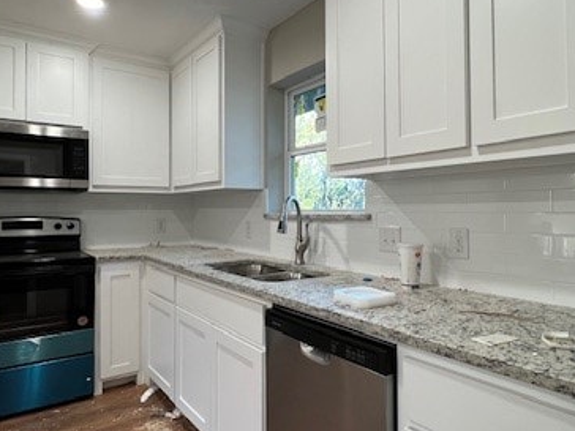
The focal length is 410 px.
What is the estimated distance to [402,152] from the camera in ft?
4.75

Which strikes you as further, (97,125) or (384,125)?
(97,125)

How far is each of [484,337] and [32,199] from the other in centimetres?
308

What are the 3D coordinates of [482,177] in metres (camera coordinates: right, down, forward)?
(0.73, -0.14, 1.53)

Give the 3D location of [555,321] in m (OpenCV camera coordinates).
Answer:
(0.74, 0.29, 1.14)

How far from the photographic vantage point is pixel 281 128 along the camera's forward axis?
2780mm

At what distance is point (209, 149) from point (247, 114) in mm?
343

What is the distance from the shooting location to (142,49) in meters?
3.03

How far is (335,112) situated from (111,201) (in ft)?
7.51

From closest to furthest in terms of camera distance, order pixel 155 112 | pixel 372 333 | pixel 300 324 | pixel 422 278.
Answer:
pixel 372 333
pixel 300 324
pixel 422 278
pixel 155 112

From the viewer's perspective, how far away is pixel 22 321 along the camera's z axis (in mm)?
2476

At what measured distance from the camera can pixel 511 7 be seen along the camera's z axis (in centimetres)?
113

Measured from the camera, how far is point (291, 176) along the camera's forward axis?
2754 mm

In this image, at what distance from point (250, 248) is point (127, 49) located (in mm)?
1743

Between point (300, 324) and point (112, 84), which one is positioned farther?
point (112, 84)

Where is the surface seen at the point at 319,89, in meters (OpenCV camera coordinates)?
(0.20, -0.79, 2.54)

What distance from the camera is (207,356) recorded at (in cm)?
199

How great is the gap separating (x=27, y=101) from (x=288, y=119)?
172cm

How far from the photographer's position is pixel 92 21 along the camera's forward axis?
256 centimetres

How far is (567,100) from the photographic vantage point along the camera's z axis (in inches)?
40.5

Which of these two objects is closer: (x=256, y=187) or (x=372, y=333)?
(x=372, y=333)

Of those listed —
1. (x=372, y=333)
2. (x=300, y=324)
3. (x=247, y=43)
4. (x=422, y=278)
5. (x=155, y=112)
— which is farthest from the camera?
(x=155, y=112)

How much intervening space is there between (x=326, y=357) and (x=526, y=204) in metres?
0.85
